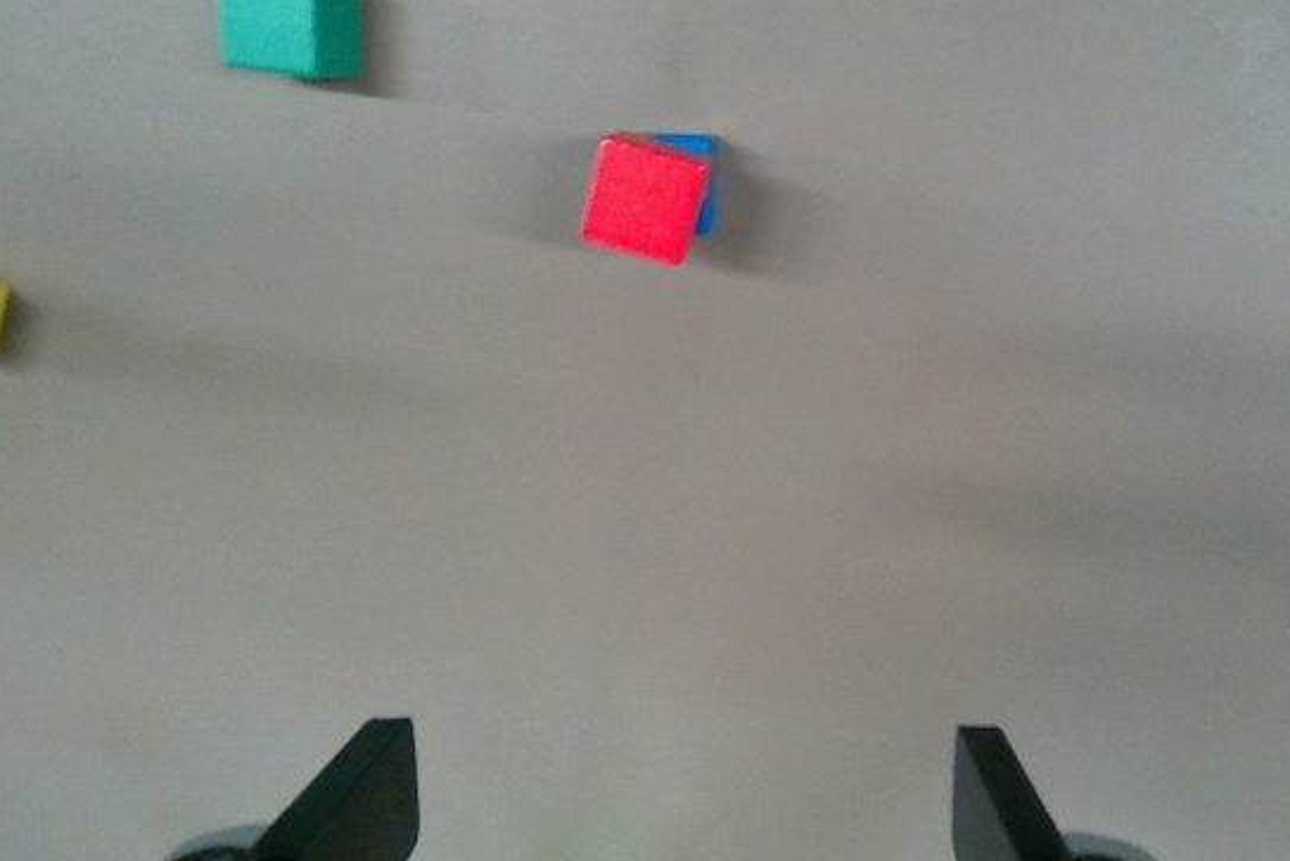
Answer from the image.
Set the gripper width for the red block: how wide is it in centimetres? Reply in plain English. The real width of the red block is roughly 5.1 cm.
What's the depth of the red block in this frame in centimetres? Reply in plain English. The estimated depth of the red block from the camera is 42.2 cm.
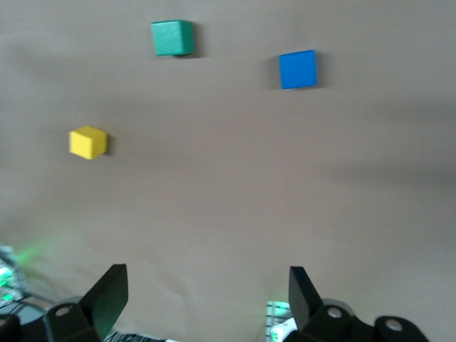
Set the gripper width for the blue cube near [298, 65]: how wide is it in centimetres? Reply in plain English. The real width of the blue cube near [298, 65] is roughly 5.2 cm.
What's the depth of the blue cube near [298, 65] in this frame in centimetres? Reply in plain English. The estimated depth of the blue cube near [298, 65] from the camera is 40.3 cm.
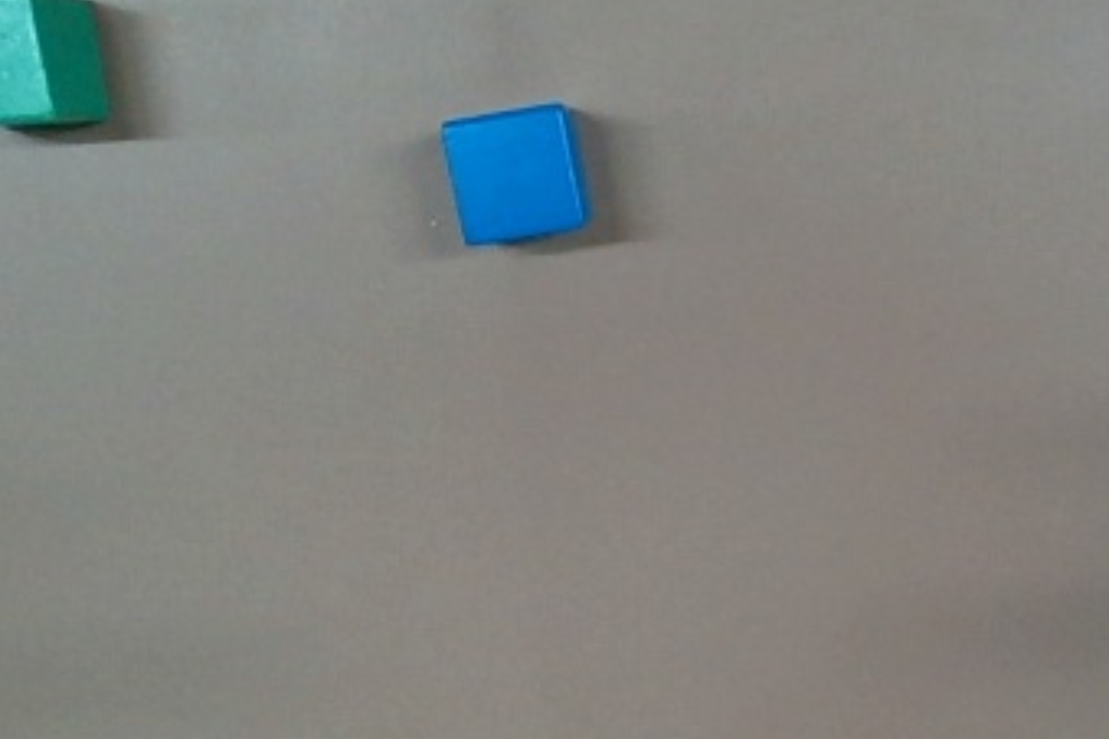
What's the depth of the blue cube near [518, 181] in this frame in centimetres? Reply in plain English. The estimated depth of the blue cube near [518, 181] from the camera is 50.9 cm.
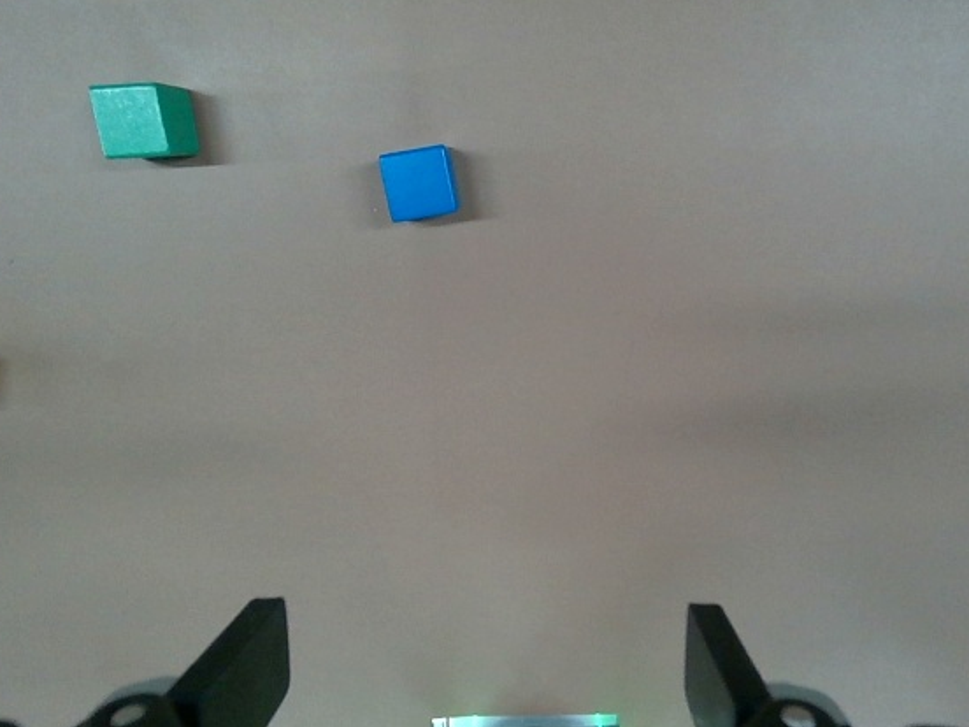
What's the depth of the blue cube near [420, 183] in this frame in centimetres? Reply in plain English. The estimated depth of the blue cube near [420, 183] from the camera is 50.4 cm.
